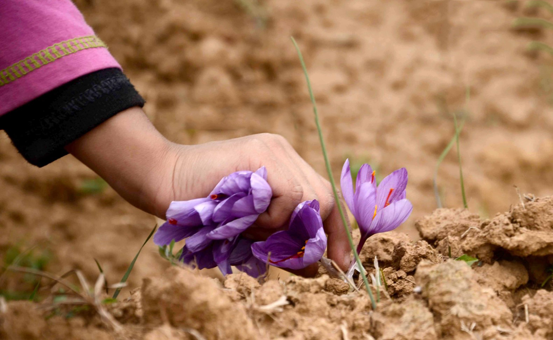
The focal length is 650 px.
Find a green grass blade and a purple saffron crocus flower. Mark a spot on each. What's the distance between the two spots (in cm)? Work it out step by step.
Green grass blade: pixel (329, 175), depth ≈ 40.2 cm
Purple saffron crocus flower: pixel (375, 200), depth ≈ 45.1 cm
Offset in the image plane ≈ 4.0 cm
Depth offset = 45.1 − 40.2 = 4.9 cm
Distance = √(offset in the image plane² + depth offset²) = √(4.0² + 4.9²) = 6.3 cm
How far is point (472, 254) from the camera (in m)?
0.443
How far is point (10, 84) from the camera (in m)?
0.476
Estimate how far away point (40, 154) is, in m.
0.492
